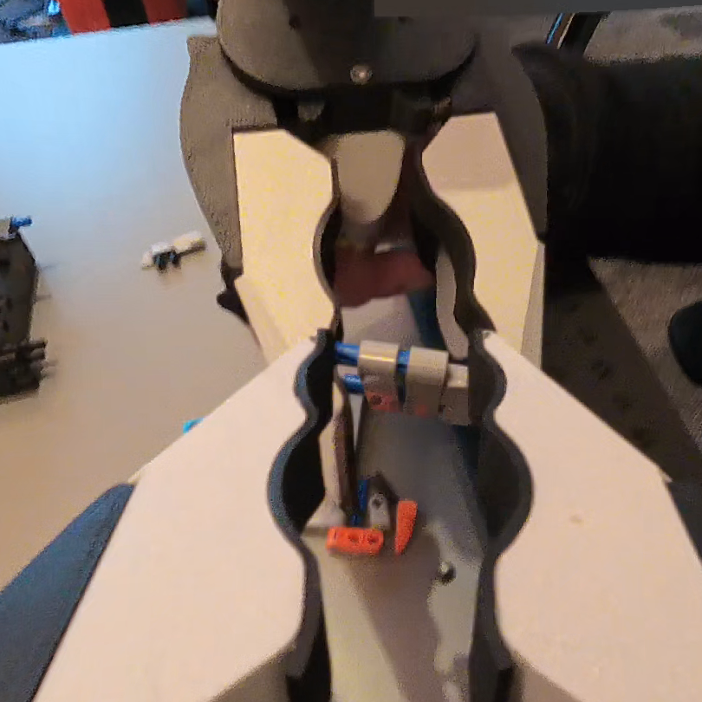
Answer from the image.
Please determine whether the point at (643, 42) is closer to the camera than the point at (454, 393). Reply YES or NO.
NO
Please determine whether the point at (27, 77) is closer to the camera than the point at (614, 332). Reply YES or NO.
NO
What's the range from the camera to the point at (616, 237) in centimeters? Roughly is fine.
36 cm
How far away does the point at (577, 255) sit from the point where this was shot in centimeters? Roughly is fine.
37 cm
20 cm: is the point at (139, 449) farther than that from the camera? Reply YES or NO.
YES
